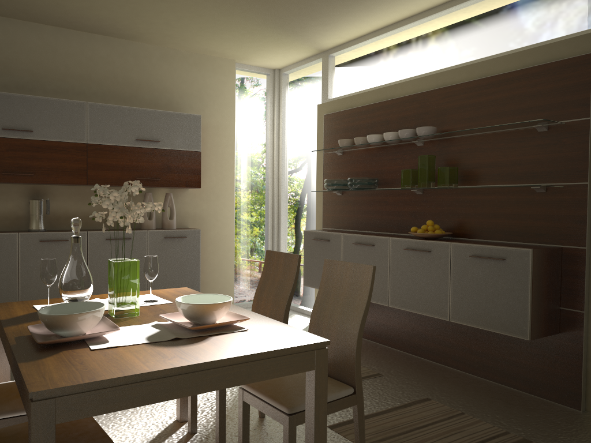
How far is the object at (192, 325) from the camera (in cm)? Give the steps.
Edge pixels: (166, 319), (248, 317)
Real size ≈ 34.1 cm
Size in pixels = √((248 − 166)² + (319 − 317)²) = 82 px
Focal length ≈ 510 px
Depth = focal length × real size ÷ size in pixels = 510 × 34.1 ÷ 82 = 212.1 cm
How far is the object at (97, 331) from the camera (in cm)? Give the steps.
Edge pixels: (31, 335), (117, 325)
Real size ≈ 32.4 cm
Size in pixels = √((117 − 31)² + (335 − 325)²) = 87 px
Depth = focal length × real size ÷ size in pixels = 510 × 32.4 ÷ 87 = 189.9 cm
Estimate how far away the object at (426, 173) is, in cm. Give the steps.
Edge pixels: (427, 155), (426, 187)
Real size ≈ 25.9 cm
Size in pixels = √((427 − 426)² + (187 − 155)²) = 32 px
Depth = focal length × real size ÷ size in pixels = 510 × 25.9 ÷ 32 = 412.8 cm
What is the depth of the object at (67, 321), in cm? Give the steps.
Edge pixels: (39, 318), (104, 310)
Real size ≈ 24.7 cm
Size in pixels = √((104 − 39)² + (318 − 310)²) = 65 px
Depth = focal length × real size ÷ size in pixels = 510 × 24.7 ÷ 65 = 193.8 cm
